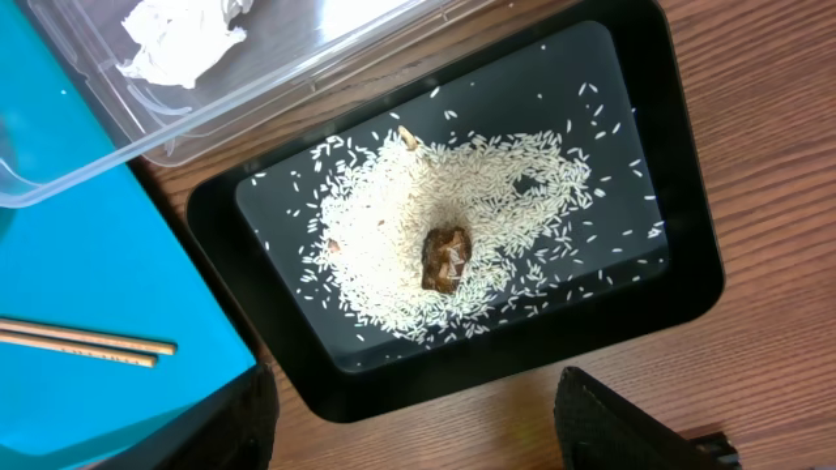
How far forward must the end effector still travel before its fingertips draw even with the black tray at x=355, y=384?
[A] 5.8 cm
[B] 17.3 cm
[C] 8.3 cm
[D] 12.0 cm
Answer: B
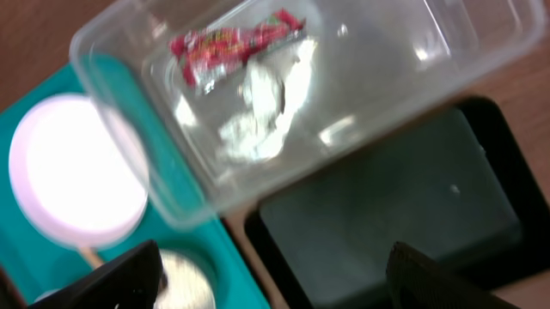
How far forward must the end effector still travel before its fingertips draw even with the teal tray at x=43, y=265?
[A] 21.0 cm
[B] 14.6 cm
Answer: A
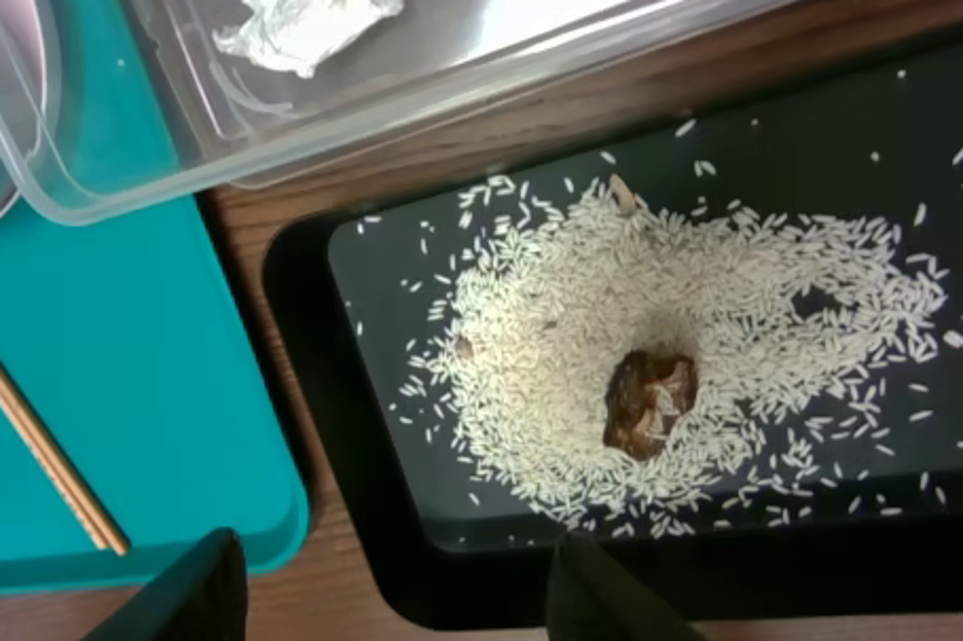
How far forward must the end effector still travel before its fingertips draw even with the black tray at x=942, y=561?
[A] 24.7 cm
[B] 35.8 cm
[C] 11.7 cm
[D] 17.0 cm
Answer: C
